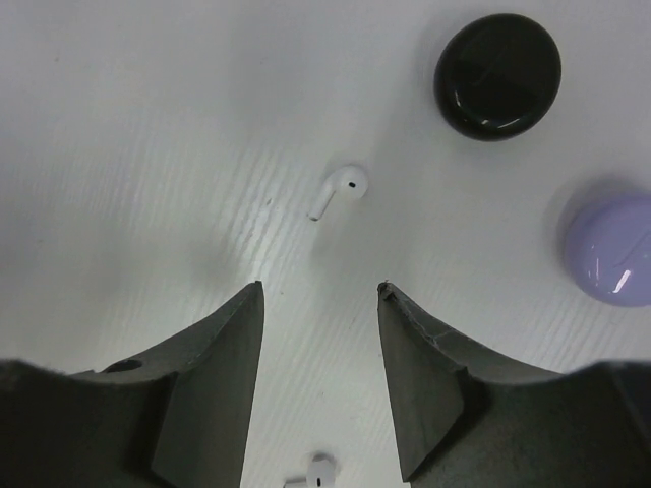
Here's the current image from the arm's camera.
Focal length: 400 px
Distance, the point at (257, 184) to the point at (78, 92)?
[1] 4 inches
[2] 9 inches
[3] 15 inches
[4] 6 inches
[1] 4 inches
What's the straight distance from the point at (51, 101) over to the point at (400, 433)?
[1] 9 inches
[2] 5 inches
[1] 9 inches
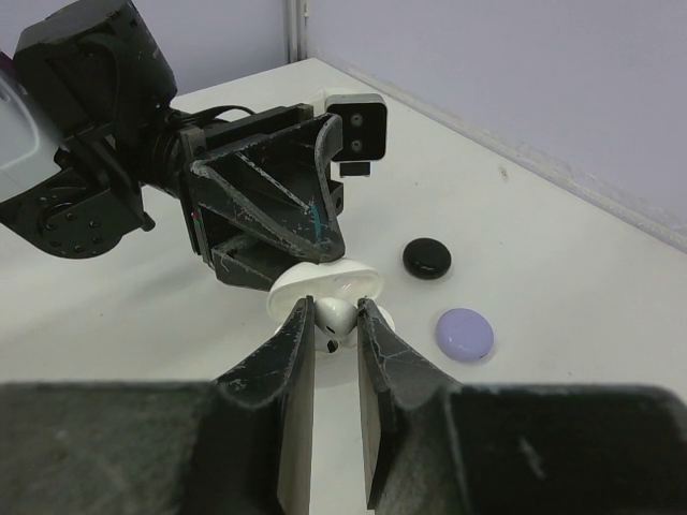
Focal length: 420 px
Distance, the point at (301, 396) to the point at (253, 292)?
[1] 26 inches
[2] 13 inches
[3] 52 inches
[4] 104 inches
[2] 13 inches
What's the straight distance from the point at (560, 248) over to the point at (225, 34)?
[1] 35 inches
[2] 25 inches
[2] 25 inches
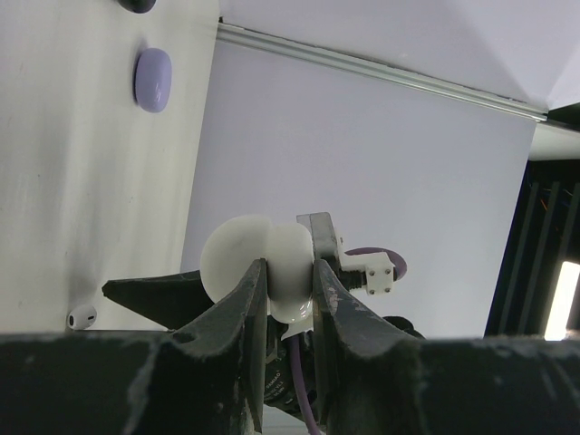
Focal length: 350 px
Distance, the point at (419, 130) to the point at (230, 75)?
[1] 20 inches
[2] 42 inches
[1] 20 inches
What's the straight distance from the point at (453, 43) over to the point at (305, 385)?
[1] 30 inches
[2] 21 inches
[1] 30 inches
